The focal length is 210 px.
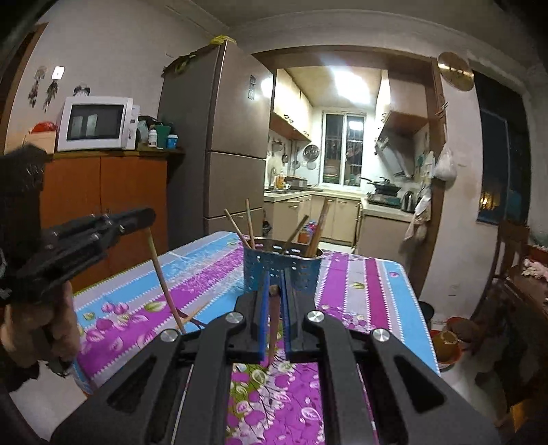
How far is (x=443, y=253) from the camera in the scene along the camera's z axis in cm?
115.8

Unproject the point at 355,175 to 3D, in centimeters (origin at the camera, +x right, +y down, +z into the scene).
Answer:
(141.3, -90.9, 345.8)

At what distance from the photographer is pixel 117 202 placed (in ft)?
2.514

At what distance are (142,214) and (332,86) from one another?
3.041 meters

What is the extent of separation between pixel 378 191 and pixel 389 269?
177.5 centimetres

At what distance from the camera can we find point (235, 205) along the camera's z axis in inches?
48.05

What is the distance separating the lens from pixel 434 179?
116.8cm

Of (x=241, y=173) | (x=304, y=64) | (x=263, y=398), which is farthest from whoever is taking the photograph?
(x=304, y=64)

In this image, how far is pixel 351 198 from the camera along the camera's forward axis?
297.9 centimetres

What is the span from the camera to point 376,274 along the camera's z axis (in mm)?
600

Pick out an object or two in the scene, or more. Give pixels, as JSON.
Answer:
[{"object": "blue perforated utensil holder", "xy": [283, 267]}]

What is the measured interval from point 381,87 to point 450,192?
1586 mm

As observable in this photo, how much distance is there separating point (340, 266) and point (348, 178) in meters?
3.222

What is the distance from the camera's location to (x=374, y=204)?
6.699 feet

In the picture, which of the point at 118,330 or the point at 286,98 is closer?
the point at 118,330

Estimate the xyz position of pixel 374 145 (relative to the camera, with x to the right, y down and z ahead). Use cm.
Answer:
(160.5, -131.1, 294.5)

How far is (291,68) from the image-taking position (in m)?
1.984

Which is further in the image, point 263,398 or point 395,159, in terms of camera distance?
point 395,159
